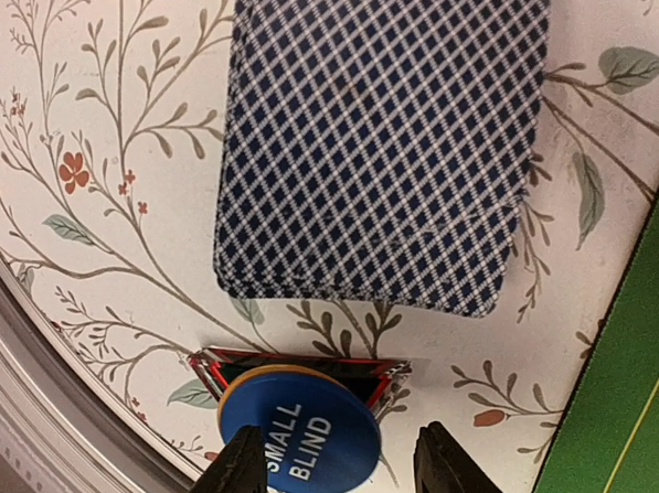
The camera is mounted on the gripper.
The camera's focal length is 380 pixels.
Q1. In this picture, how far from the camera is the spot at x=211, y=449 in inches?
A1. 5.0in from the camera.

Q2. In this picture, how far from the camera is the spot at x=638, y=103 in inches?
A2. 3.1in from the camera.

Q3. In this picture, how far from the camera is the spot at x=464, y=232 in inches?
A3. 2.9in from the camera.

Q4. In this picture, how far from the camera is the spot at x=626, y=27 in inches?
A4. 2.9in from the camera.

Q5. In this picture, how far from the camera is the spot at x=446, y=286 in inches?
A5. 3.0in from the camera.

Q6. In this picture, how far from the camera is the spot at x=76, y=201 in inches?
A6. 4.5in from the camera.

